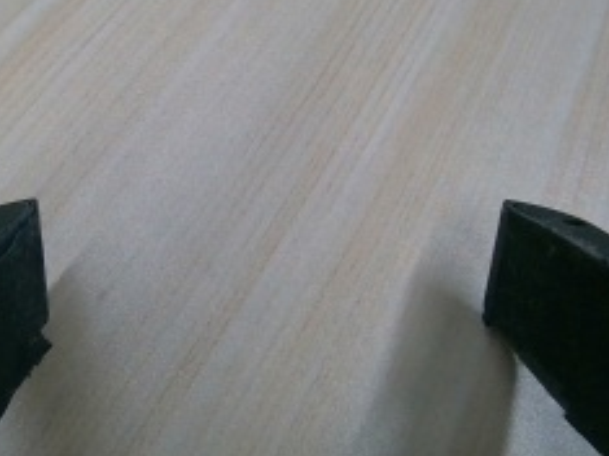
the spot at pixel (1, 247) depth (cm) ... 7.0
camera range to the spot at pixel (413, 257) (cm) ... 11.5
closest between the spot at pixel (296, 239) and the spot at pixel (237, 6) ... spot at pixel (296, 239)
viewer distance to the spot at pixel (480, 115) (cm) ... 13.2
lens-to-spot at pixel (493, 172) distance (cm) ... 12.6
camera range to the spot at pixel (270, 283) (cm) ... 10.9
